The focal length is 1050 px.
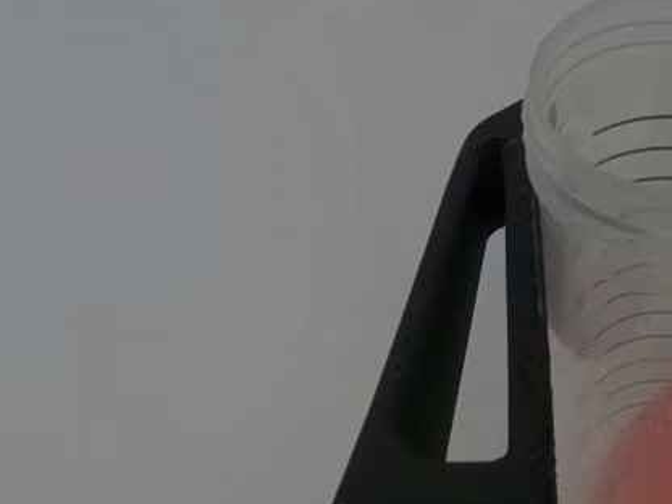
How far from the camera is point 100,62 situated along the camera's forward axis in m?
0.355

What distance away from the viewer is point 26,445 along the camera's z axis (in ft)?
1.058

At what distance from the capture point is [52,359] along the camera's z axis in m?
0.329

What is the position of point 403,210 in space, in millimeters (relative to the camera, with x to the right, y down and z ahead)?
(25, -15, 367)

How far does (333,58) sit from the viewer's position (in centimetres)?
37.5

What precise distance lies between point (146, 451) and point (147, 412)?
11mm

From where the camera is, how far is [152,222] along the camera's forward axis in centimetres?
34.6

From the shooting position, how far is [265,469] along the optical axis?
335 millimetres

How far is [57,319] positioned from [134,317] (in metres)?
0.021

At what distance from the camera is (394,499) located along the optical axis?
0.078 meters

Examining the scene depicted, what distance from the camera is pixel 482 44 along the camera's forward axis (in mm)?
392

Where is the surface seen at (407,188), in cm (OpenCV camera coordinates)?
(2.6, -2.3, 37.0)

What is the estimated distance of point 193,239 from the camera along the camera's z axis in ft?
1.140

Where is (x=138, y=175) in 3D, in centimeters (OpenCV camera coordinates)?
(-5.9, -2.5, 34.9)

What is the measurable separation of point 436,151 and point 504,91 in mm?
39
